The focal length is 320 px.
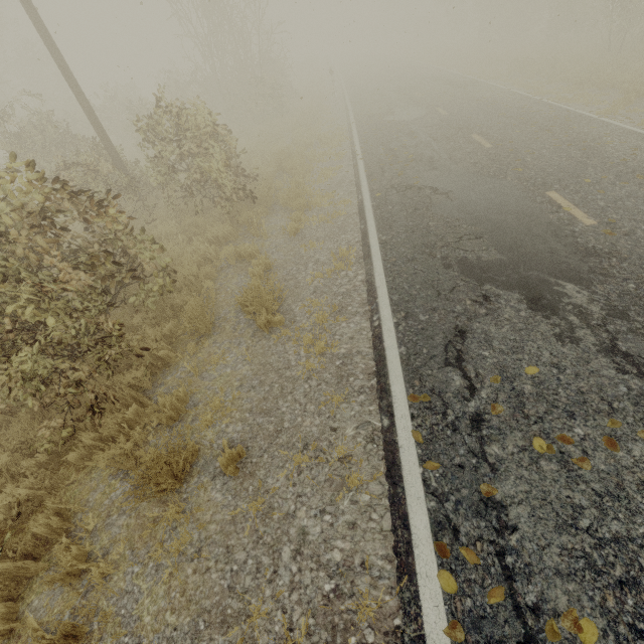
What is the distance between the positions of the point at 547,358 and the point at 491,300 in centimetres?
117

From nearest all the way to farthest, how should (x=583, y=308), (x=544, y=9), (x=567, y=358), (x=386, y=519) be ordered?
(x=386, y=519)
(x=567, y=358)
(x=583, y=308)
(x=544, y=9)

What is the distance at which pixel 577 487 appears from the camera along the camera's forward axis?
2.75m

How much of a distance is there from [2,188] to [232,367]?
11.7 ft

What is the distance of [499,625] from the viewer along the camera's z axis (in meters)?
2.26

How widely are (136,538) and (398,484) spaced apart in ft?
8.97

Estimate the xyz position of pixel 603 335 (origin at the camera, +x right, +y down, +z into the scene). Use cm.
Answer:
(331, 16, 379)

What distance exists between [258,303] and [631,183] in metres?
7.56

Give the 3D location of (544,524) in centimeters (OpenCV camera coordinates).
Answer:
(181, 164, 261)

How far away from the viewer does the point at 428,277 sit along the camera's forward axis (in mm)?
5328

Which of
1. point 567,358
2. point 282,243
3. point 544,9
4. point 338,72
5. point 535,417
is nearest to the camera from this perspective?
point 535,417

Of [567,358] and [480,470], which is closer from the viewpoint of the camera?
[480,470]

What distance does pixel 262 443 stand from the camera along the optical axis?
3.85m

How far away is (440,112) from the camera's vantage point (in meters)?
13.3

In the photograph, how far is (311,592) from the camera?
273 cm

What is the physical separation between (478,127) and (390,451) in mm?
11725

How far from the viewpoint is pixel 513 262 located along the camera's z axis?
16.8 feet

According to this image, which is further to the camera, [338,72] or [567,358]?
[338,72]

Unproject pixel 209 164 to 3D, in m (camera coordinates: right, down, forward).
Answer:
(-2.83, -3.97, 8.12)

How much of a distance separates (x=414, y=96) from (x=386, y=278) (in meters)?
16.3

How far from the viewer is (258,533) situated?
3.13 m

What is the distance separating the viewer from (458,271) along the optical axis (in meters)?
5.27

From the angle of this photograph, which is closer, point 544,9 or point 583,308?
point 583,308
